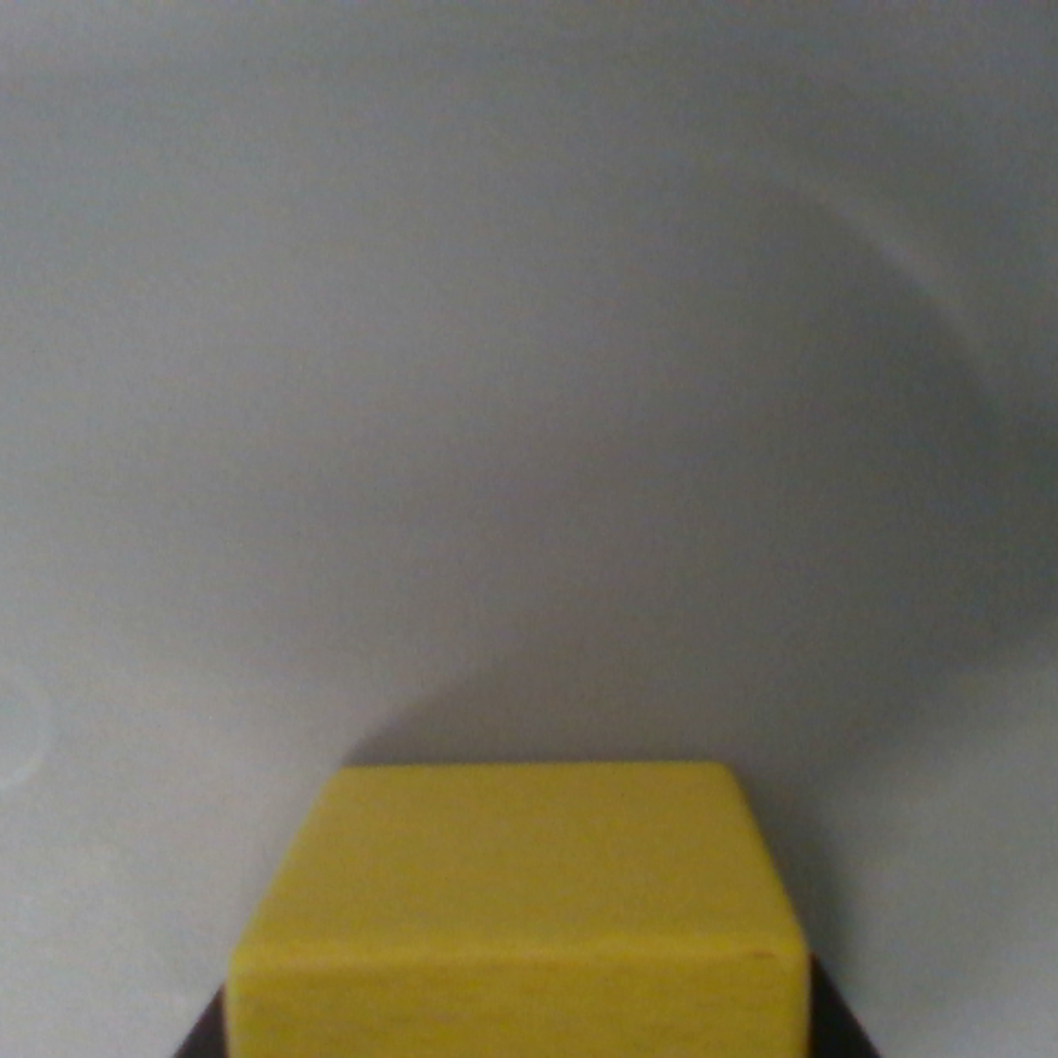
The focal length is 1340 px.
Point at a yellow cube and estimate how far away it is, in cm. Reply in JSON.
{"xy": [457, 909], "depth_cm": 10.5}
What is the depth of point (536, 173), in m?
0.133
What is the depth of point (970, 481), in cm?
13.6
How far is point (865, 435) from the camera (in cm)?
13.6
